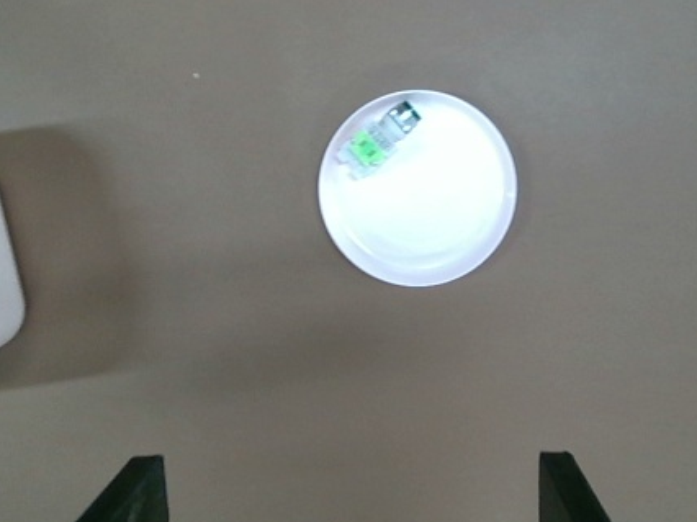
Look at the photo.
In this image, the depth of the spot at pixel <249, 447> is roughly 67.3 cm.
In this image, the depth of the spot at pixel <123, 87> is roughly 62.8 cm.
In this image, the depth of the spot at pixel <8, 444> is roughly 70.7 cm.
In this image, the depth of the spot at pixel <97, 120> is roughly 63.6 cm.
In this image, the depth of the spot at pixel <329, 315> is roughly 63.9 cm.
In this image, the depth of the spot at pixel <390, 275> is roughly 61.3 cm.
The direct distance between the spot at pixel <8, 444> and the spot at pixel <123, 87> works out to 39.9 cm.
